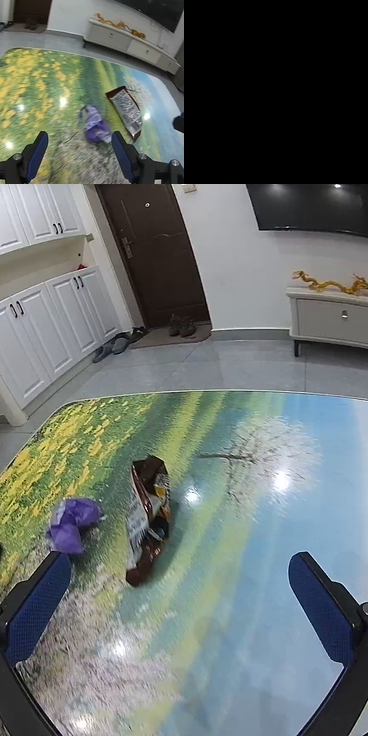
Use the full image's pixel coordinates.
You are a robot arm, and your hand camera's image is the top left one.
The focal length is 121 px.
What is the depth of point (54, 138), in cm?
16.7
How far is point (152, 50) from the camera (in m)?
1.498
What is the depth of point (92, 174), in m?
0.143
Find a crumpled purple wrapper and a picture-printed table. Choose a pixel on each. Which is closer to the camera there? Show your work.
Crumpled purple wrapper: pixel (95, 125), depth: about 16.4 cm
Picture-printed table: pixel (13, 90), depth: about 20.4 cm
Compare the depths: 16.4 < 20.4
Closer: crumpled purple wrapper
